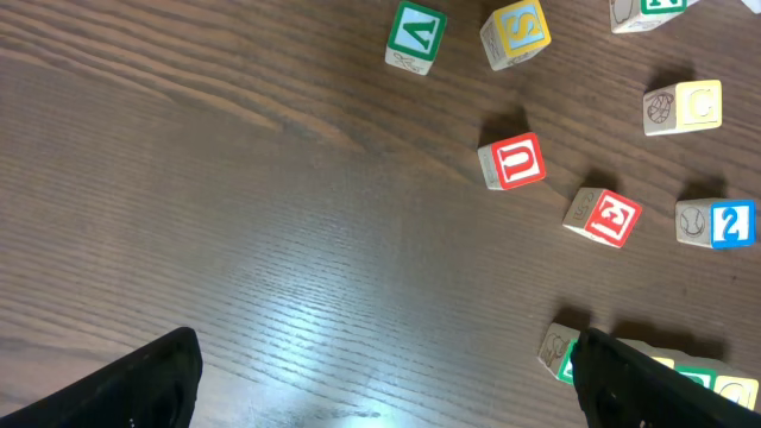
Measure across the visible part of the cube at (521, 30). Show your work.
True size ≈ 3.9 cm
Edges: (484, 44), (545, 22)
Size in the image = √((545 − 484)² + (44 − 22)²) = 65 px
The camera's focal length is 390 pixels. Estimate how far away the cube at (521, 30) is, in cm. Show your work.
Depth = focal length × true size ÷ size in the image = 390 × 3.9 ÷ 65 = 23.4 cm
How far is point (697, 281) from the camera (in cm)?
28.3
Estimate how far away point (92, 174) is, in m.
0.26
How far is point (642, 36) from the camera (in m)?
0.27
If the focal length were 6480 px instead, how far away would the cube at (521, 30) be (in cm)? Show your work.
Depth = focal length × true size ÷ size in the image = 6480 × 3.9 ÷ 65 = 388.8 cm
